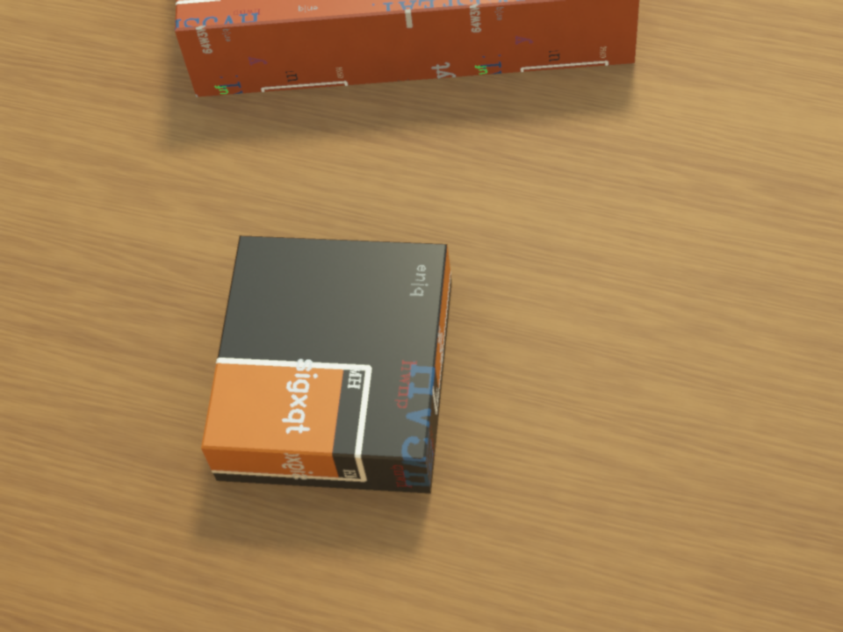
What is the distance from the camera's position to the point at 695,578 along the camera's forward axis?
0.487m

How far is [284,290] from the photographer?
51.8 centimetres

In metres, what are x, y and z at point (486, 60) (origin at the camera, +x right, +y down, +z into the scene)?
(0.024, -0.097, 0.583)

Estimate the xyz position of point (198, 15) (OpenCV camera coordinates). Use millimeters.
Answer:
(-82, -110, 563)

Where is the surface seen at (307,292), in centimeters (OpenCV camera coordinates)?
(-3.8, -0.8, 51.7)

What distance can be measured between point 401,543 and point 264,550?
4.5 centimetres

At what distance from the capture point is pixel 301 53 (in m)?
0.575

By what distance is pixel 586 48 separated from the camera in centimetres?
57.9

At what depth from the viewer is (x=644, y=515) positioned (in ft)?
1.636

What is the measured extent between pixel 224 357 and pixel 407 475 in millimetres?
72

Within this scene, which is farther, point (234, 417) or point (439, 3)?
point (439, 3)

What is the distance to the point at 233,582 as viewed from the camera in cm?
49.8

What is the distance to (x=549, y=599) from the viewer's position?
0.487m

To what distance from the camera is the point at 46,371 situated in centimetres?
54.2

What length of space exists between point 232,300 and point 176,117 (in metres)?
0.108

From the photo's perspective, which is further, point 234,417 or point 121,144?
point 121,144

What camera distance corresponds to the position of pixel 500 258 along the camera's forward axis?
0.551m

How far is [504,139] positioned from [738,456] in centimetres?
15.1

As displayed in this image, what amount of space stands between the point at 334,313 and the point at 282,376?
28mm

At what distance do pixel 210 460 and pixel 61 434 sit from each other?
0.062 metres
